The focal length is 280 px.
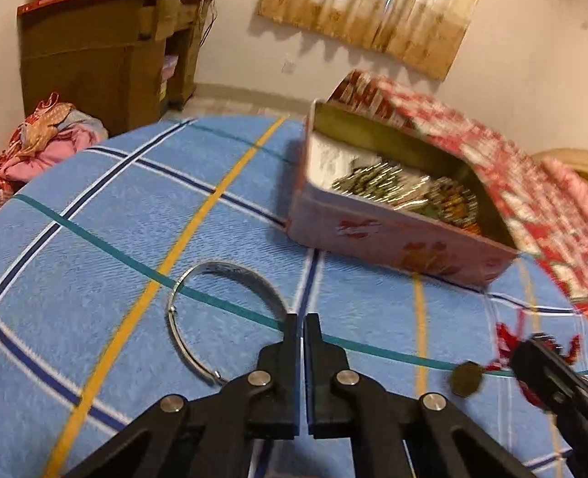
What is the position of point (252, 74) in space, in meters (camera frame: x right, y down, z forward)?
(-0.307, -1.215, 1.797)

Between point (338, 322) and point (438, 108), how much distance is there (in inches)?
45.03

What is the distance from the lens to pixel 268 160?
23.8 centimetres

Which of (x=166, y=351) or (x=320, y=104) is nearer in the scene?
(x=166, y=351)

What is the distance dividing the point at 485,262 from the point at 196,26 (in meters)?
1.834

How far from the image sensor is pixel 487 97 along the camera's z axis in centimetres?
183.1

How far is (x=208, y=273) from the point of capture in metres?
0.148

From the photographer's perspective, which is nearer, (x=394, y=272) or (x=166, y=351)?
(x=166, y=351)

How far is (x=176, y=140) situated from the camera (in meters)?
0.219

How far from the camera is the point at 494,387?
13.6 cm

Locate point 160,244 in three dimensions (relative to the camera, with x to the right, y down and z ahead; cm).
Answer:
(-7.7, 0.3, 14.9)

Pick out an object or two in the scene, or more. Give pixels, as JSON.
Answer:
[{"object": "silver bangle", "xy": [204, 314]}]

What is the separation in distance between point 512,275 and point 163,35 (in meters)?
1.196

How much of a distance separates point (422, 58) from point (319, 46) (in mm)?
786

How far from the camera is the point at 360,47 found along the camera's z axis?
1.666m

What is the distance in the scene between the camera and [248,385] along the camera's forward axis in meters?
0.074

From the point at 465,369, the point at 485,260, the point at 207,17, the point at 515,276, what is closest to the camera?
the point at 465,369

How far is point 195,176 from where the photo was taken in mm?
196
